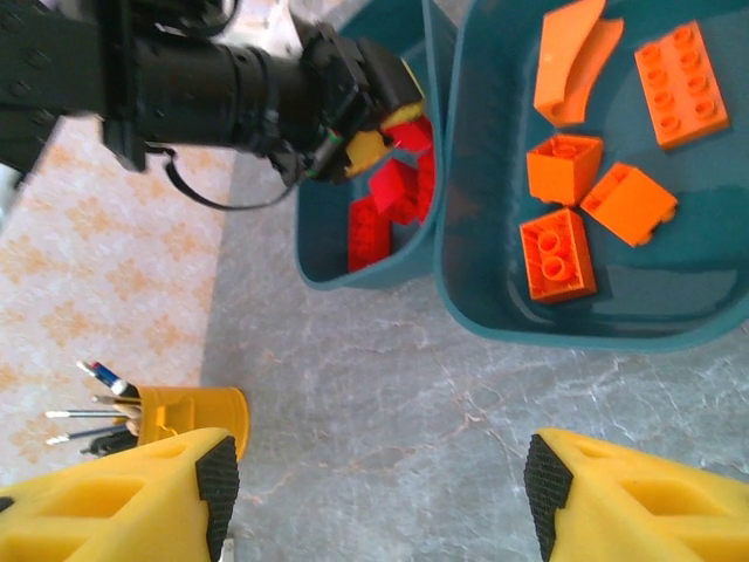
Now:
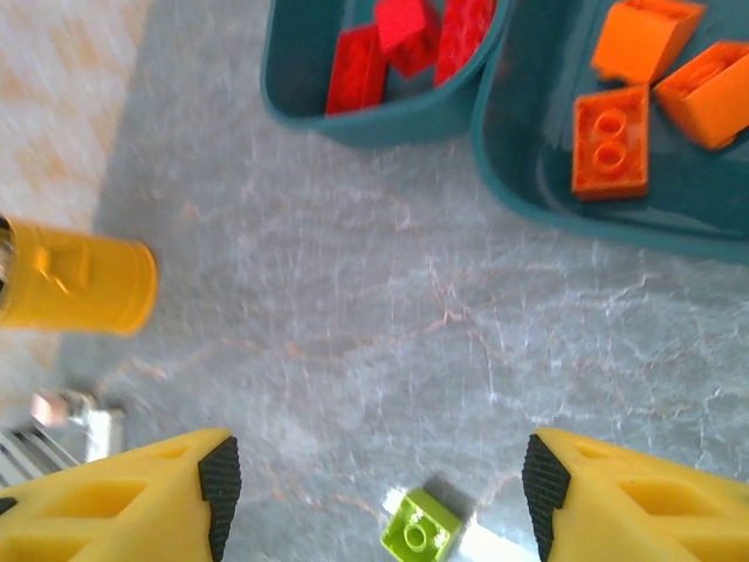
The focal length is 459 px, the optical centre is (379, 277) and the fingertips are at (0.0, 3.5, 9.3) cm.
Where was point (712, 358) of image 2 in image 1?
[690, 430]
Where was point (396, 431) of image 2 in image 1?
[445, 533]
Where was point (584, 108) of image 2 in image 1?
[527, 232]
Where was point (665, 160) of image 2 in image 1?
[604, 262]
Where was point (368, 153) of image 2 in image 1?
[388, 289]
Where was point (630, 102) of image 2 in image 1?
[559, 222]
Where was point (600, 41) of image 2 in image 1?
[529, 179]
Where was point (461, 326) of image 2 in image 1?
[480, 427]
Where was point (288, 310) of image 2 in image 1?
[347, 431]
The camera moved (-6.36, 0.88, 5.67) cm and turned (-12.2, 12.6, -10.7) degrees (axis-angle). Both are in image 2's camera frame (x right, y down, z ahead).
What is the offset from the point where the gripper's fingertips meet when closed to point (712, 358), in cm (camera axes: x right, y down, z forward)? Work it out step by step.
In image 1: (690, 430)
Lens distortion: small
With the camera's turn undone = (690, 430) rotated by (12.2, -12.6, 10.7) degrees = (530, 355)
Shift in x = 530 - 712 = -182 px
Pixels from centre = 530 - 379 = 151 px
Depth = (focal length · move right - pixels from centre · move ahead) / shift = (459 · (-6.36) - 151 · 5.67) / (-182) = (-2919.24 - 856.17) / (-182) = -3775.41 / (-182) = 20.7 cm
Right of the camera ≈ 15.2 cm
Down from the camera ≈ 3.8 cm
Offset = (right, down, depth) - fingertips = (15.2, 3.8, 20.7) - (0.0, 3.5, 9.3) = (15.2, 0.3, 11.4) cm
Would closing now pinch that exact spot? no
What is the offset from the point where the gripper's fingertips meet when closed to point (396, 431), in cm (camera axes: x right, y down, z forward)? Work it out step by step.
In image 1: (445, 533)
Lens distortion: small
With the camera's turn undone = (445, 533) rotated by (12.2, -12.6, 10.7) degrees = (306, 416)
Shift in x = 306 - 396 = -90 px
Pixels from centre = 306 - 379 = -73 px
Depth = (focal length · move right - pixels from centre · move ahead) / shift = (459 · (-6.36) - (-73) · 5.67) / (-90) = (-2919.24 - (-413.91)) / (-90) = -2505.33 / (-90) = 27.8 cm
Right of the camera = (x - centre x) · depth / focal length = (396 - 379) · 27.8 / 459 = 1.0 cm
Down from the camera = (y - centre y) · depth / focal length = (431 - 277) · 27.8 / 459 = 9.3 cm
Offset = (right, down, depth) - fingertips = (1.0, 9.3, 27.8) - (0.0, 3.5, 9.3) = (1.0, 5.8, 18.5) cm
Would closing now pinch that exact spot? no
